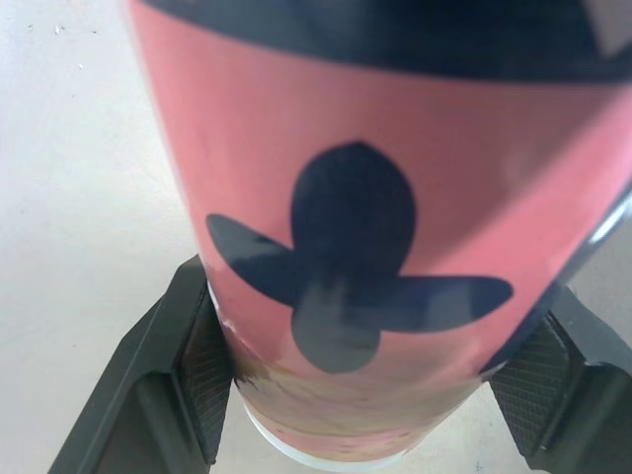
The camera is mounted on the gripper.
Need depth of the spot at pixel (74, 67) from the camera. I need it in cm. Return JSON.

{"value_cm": 14.3}

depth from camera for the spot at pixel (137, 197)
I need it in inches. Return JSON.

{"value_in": 5.3}

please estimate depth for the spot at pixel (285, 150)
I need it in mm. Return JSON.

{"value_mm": 46}

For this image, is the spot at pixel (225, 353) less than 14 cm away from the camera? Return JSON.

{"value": true}

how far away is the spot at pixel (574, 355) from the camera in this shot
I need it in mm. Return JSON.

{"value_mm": 59}

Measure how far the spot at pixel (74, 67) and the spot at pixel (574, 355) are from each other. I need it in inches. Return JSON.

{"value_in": 6.9}

